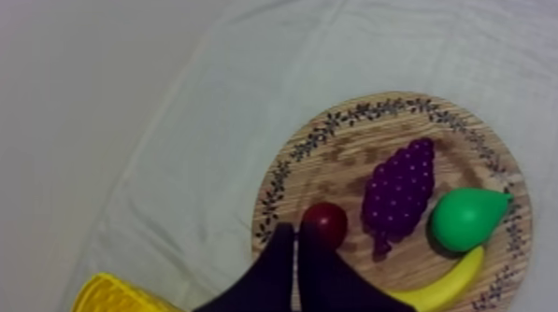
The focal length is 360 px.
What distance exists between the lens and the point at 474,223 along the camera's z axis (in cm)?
30.7

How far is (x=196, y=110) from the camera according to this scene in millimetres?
554

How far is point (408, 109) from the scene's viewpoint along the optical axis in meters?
0.419

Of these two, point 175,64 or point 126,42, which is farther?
point 175,64

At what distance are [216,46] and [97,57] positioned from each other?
0.206 metres

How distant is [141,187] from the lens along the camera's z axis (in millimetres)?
544

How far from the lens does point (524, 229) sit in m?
0.319

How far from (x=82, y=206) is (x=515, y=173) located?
24.43 inches

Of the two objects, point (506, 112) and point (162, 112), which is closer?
point (506, 112)

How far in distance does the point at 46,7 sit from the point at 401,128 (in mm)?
478

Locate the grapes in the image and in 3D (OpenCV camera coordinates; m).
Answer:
(399, 191), at (0.121, 0.035, 0.348)

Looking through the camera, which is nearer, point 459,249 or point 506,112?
point 459,249

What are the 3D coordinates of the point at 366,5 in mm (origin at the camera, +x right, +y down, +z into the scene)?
(134, -232, 510)

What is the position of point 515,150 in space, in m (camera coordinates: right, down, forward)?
(0.279, -0.007, 0.361)

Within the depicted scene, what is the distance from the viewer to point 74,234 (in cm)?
52.9

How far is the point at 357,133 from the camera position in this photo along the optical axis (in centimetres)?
43.6

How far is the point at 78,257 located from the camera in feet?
1.793

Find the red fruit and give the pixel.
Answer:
[327, 222]

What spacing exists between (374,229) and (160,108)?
405mm
